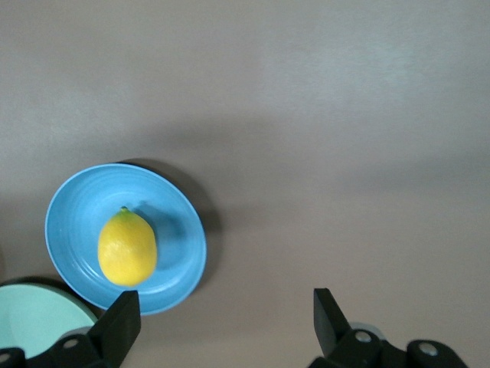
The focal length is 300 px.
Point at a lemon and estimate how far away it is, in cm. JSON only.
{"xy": [126, 253], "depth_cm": 31.5}
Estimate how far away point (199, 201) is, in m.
0.361
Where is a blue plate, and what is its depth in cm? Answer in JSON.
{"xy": [93, 195], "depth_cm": 35.7}
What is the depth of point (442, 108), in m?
0.316
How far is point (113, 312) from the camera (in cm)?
12.5
